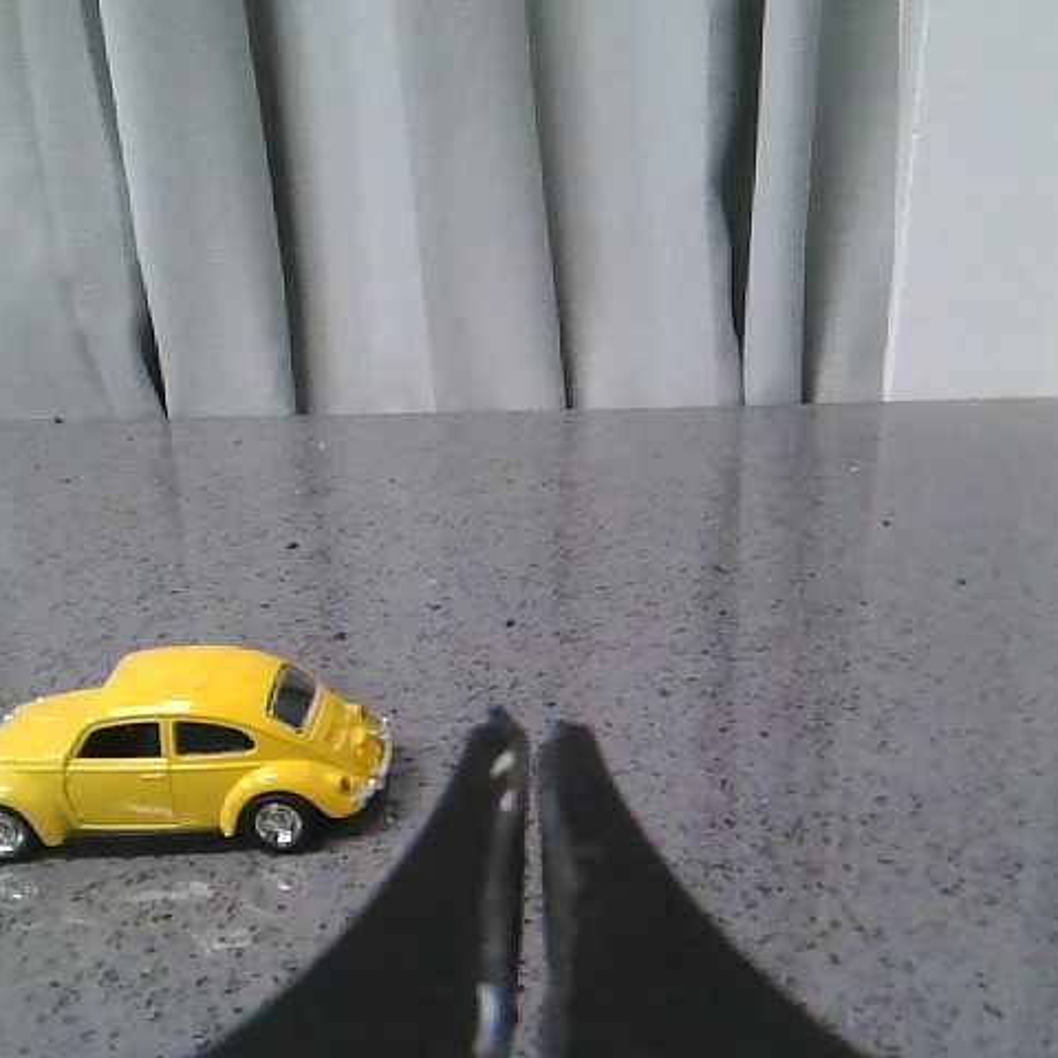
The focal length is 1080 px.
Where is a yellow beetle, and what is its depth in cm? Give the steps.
Pixel: (223, 739)
Edges: (164, 649), (170, 829)
Span in the image = √((170 - 164)² + (829 - 649)²) = 180 px
True span ≈ 4.5 cm
Depth = focal length · true span / span in the image = 1080 · 4.5 / 180 = 27.0 cm
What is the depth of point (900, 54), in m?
0.59
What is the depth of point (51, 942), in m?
0.24
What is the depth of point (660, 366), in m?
0.65
